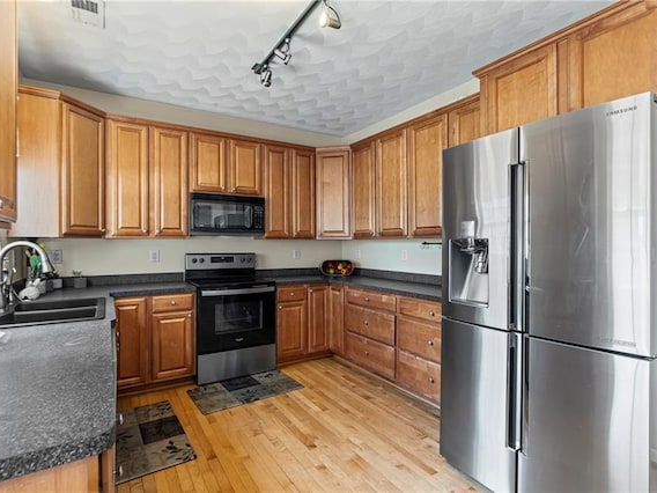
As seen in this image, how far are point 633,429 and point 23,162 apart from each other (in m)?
3.84

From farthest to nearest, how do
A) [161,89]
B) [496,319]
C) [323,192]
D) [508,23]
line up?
[323,192] → [161,89] → [508,23] → [496,319]

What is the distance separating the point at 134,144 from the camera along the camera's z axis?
3180 mm

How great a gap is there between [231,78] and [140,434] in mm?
2837

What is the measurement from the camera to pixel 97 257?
3286mm

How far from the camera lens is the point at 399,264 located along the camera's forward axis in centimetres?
386

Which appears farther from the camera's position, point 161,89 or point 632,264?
point 161,89

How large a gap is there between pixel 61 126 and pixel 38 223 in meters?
0.75

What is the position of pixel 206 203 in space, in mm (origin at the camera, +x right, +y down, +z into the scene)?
(-1206, -427, 3466)

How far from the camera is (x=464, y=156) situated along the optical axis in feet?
6.66

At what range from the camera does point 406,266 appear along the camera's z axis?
12.4 feet

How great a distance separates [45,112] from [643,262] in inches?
144

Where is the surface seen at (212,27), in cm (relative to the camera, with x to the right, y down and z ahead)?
(-76, -143, 229)

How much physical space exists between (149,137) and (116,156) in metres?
0.35

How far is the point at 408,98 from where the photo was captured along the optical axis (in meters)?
3.48

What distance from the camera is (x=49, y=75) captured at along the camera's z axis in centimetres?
293

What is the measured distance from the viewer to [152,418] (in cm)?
264

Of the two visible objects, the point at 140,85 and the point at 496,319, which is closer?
the point at 496,319

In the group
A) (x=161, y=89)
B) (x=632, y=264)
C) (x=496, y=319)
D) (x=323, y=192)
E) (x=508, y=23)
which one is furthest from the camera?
(x=323, y=192)

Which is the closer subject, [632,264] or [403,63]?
[632,264]

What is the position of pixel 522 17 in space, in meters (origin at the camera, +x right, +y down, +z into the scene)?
(1.20, -1.41, 2.21)

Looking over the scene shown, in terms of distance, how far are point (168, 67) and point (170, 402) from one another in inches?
107

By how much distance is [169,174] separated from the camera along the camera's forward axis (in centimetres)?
333
